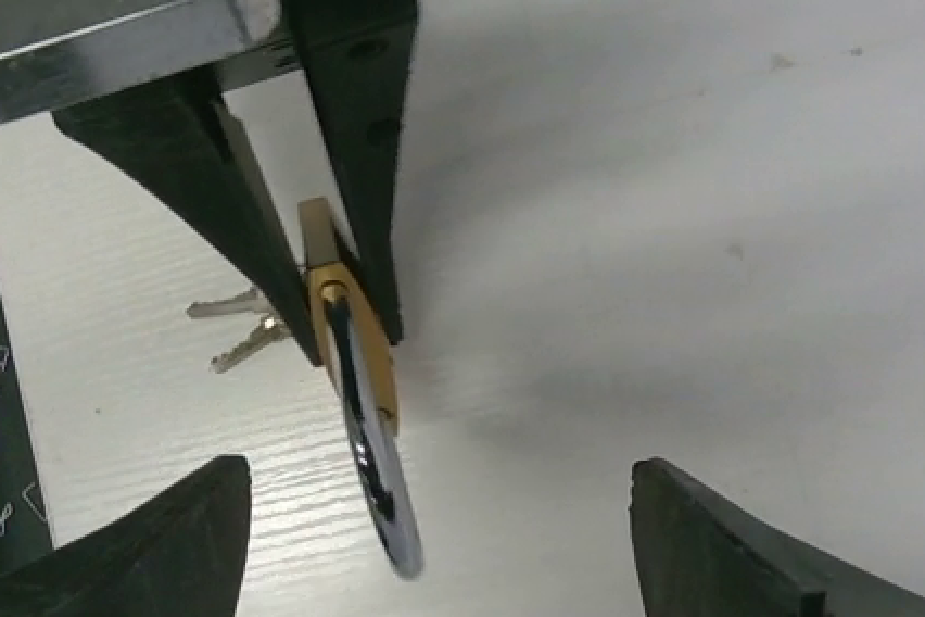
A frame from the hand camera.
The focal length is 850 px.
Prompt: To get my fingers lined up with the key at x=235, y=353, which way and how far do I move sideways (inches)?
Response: Probably 2.7 inches to the left.

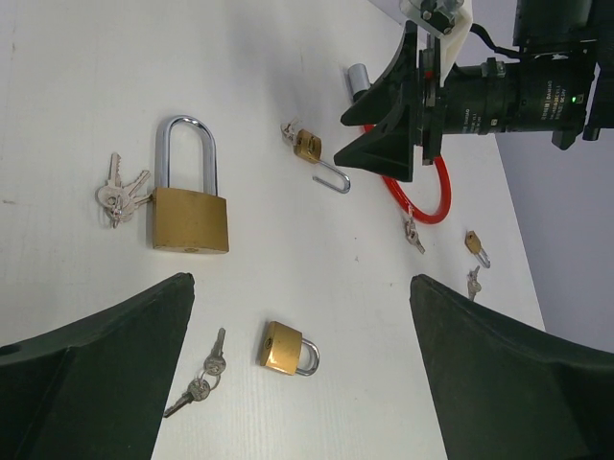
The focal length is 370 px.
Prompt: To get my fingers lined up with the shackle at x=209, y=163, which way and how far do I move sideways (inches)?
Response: Probably 3.1 inches to the left.

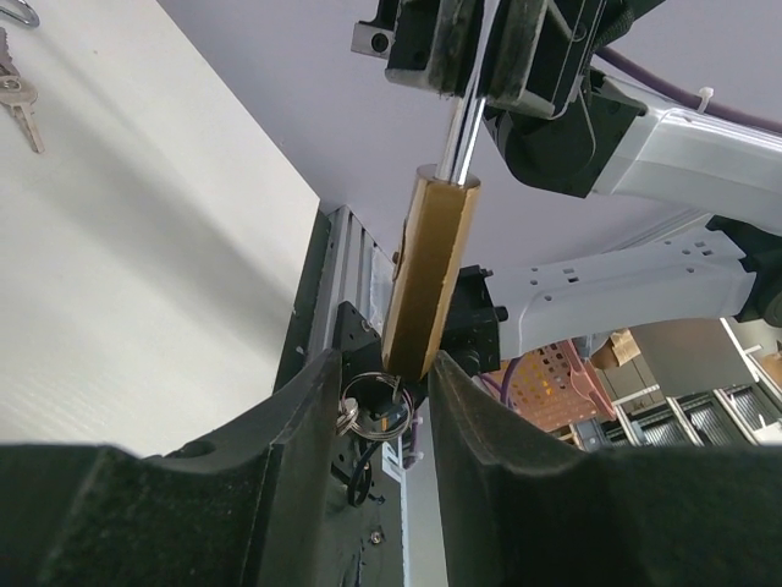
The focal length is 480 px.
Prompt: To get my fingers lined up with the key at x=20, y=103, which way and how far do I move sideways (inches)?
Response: Probably 8.2 inches to the left.

